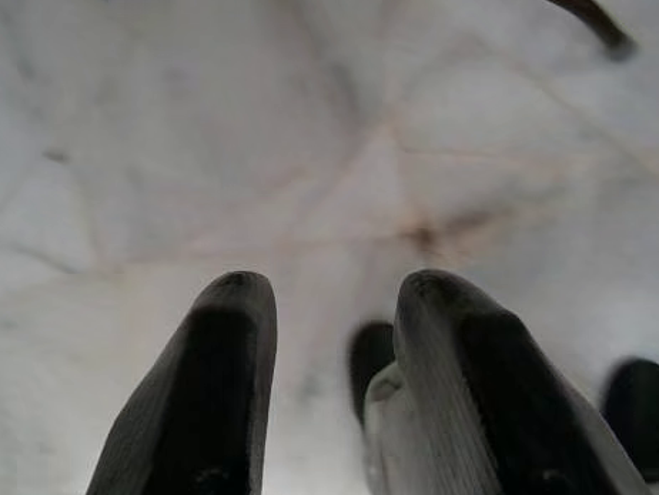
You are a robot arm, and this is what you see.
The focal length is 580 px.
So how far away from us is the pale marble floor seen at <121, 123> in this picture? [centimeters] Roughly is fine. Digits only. 74
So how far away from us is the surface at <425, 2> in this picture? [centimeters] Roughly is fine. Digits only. 72
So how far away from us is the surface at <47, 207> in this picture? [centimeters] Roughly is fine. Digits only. 73
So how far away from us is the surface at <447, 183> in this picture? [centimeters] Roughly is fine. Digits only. 67
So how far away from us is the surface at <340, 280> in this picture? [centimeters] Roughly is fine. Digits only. 66
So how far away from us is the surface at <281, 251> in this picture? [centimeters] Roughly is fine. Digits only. 68
